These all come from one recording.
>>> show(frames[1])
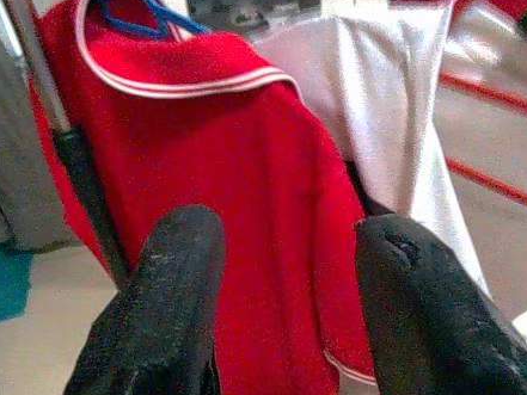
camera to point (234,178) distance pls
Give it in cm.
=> Approximately 37.2cm.
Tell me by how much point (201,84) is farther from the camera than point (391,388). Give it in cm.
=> 25.6cm farther.
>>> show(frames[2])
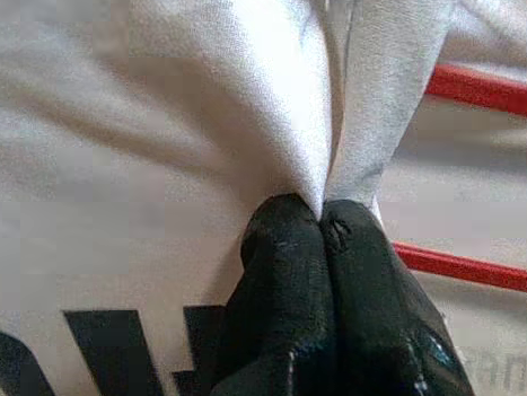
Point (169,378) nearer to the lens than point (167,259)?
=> Nope
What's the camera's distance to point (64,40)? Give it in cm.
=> 9.0cm from the camera.
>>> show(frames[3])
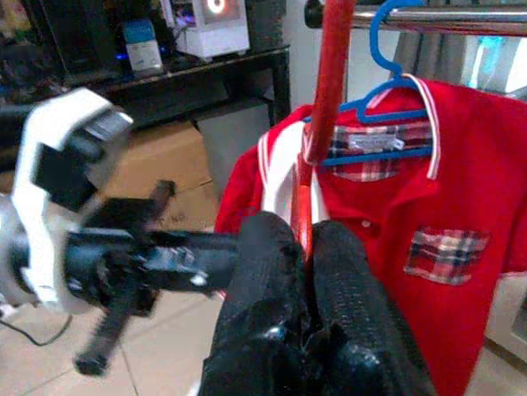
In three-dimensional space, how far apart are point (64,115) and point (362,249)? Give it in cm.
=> Approximately 13.0cm.
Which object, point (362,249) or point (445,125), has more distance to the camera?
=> That would be point (445,125).
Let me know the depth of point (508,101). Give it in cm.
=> About 35.7cm from the camera.
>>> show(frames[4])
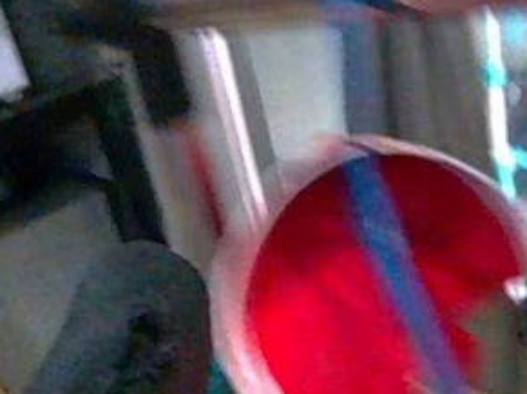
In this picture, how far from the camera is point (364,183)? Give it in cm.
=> Looks like 24.9cm.
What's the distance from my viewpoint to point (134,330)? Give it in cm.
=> 7.5cm from the camera.
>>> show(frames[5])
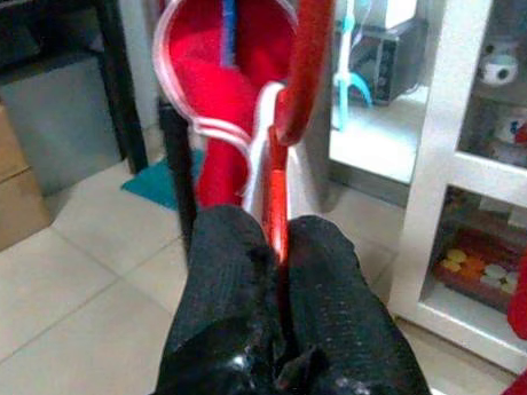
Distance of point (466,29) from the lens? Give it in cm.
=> It's about 67.9cm away.
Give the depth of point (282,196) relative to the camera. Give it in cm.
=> 9.3cm, roughly.
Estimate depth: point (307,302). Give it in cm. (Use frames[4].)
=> 24.9cm or so.
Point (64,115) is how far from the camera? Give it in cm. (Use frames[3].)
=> 14.5cm or so.
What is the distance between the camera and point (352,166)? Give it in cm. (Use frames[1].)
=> Point (352,166) sits about 34.8cm away.
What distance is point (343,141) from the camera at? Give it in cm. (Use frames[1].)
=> Roughly 34.2cm.
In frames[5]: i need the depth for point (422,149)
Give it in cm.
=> 81.2cm or so.
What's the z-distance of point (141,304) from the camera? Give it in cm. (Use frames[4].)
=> Its depth is about 7.9cm.
